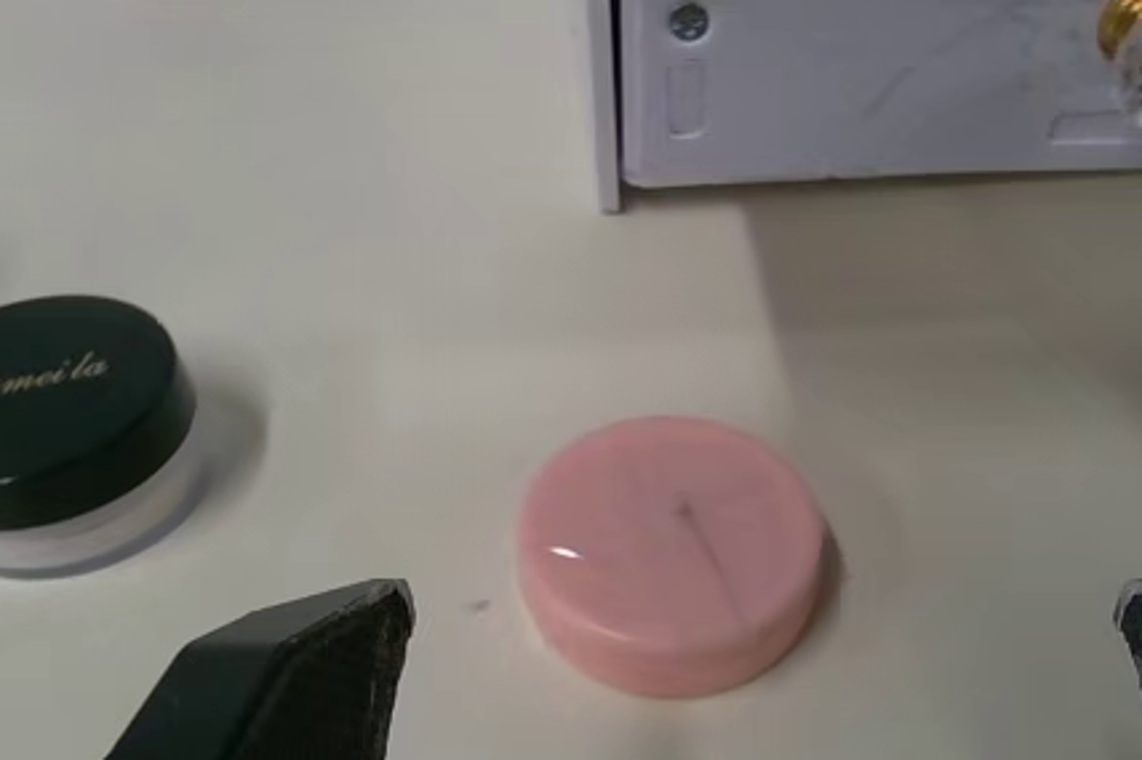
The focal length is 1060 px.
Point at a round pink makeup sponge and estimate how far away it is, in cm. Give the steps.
Location: (673, 537)
Edge pixels: (517, 540), (817, 574)
Span in the image = √((817 - 517)² + (574 - 540)²) = 302 px
Actual span ≈ 5.3 cm
Distance from the camera = focal length · actual span / span in the image = 1060 · 5.3 / 302 = 18.6 cm
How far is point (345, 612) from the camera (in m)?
0.088
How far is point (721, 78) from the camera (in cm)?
16.3
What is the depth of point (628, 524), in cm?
18.9
